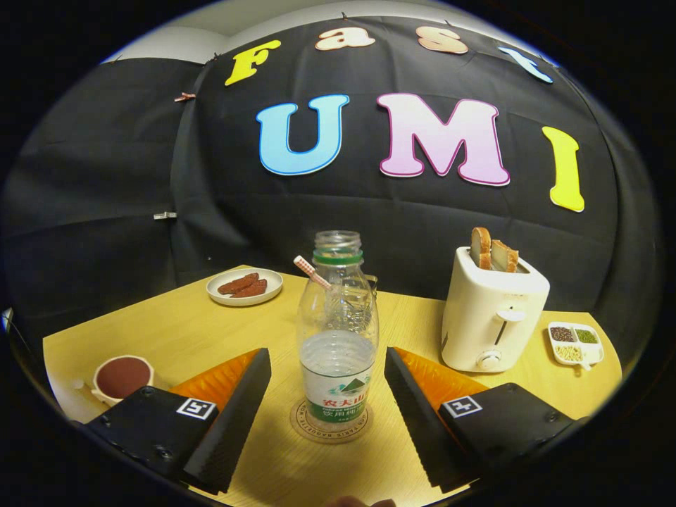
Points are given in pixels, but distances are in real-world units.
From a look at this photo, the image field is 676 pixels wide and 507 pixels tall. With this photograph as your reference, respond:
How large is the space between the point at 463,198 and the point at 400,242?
0.21 m

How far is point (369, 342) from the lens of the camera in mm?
136

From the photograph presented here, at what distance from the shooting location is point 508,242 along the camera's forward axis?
47.4 cm

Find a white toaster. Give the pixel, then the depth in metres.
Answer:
[492,315], 0.213 metres

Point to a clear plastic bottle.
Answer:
(336, 331)

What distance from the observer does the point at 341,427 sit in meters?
0.16

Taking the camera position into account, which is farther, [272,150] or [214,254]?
[214,254]

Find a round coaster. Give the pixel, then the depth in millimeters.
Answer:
[332,435], 156 millimeters

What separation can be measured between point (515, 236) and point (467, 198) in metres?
0.17

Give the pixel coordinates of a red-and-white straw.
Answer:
(312, 272)

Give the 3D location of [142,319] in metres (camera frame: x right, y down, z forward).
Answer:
(-0.470, 0.176, 0.383)

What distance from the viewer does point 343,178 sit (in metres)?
0.60

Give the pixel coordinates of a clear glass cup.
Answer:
(360, 299)

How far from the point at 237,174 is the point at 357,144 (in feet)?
1.49

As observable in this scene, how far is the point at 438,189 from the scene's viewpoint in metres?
0.52

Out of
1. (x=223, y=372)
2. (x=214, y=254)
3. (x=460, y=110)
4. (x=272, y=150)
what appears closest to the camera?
(x=223, y=372)

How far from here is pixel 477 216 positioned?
0.49 metres

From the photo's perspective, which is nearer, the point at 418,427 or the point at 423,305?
the point at 418,427

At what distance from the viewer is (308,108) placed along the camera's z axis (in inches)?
22.88

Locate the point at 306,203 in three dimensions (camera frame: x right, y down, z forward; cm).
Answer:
(-9.2, -16.9, 66.4)

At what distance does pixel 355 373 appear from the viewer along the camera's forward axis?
131 millimetres

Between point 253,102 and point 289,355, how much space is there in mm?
931
